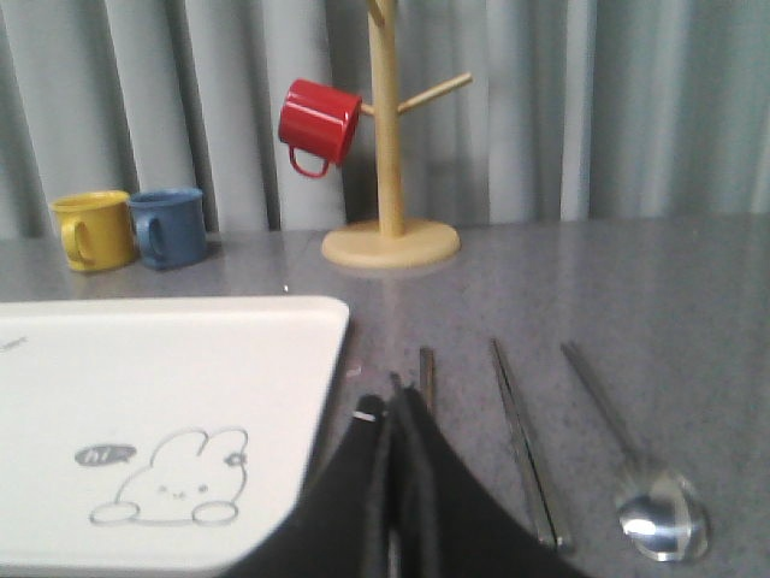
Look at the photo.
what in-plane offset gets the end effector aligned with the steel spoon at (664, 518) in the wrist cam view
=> right by 11.4cm, down by 11.1cm
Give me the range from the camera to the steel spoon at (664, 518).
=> about 24.9cm
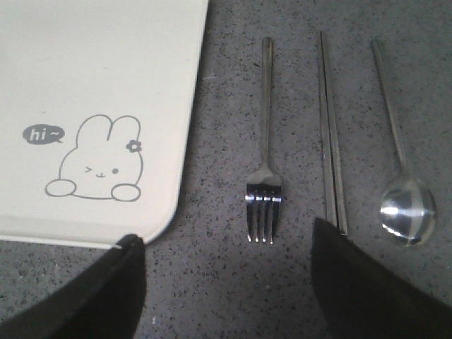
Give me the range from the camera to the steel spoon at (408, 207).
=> about 23.9cm
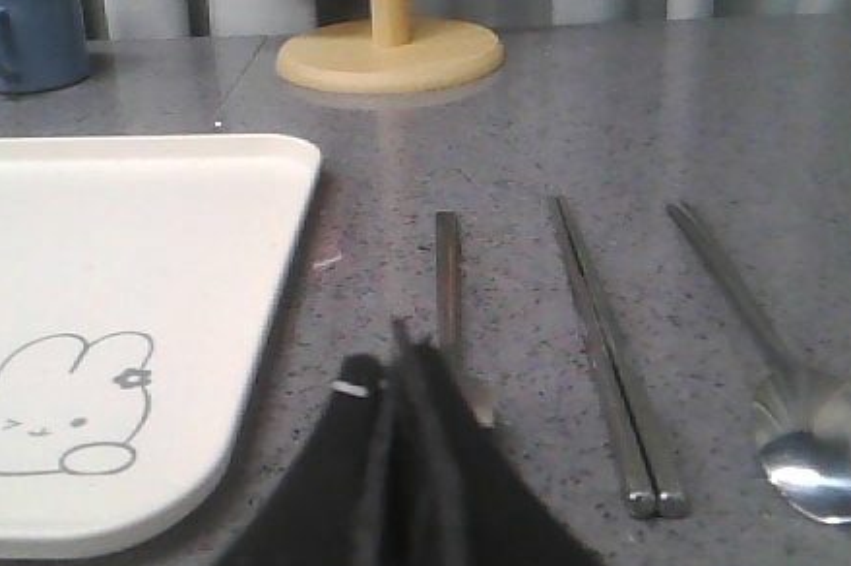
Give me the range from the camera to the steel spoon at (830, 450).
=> about 25.0cm
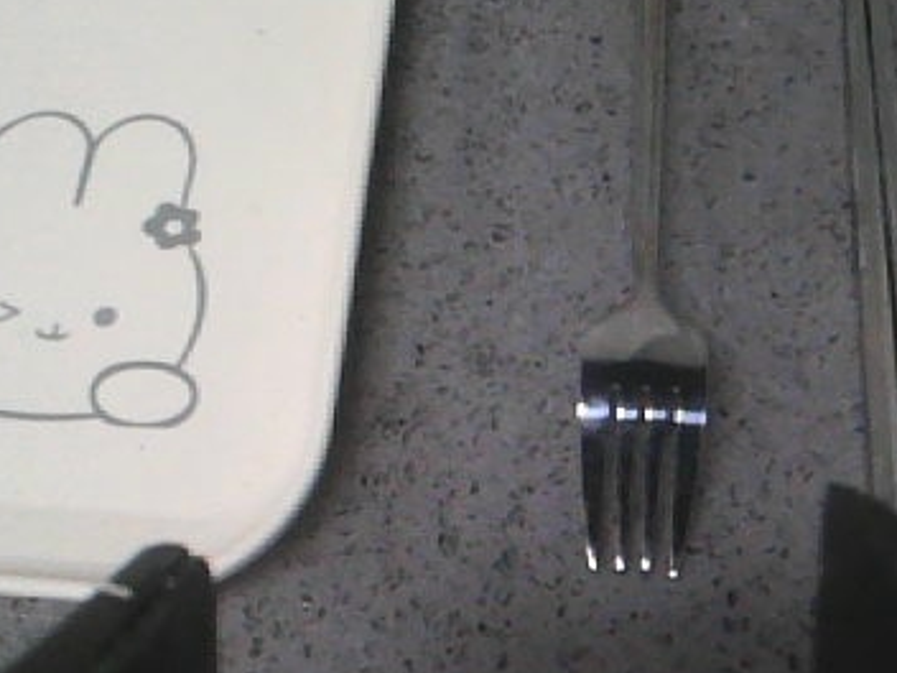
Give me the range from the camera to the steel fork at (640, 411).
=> about 23.9cm
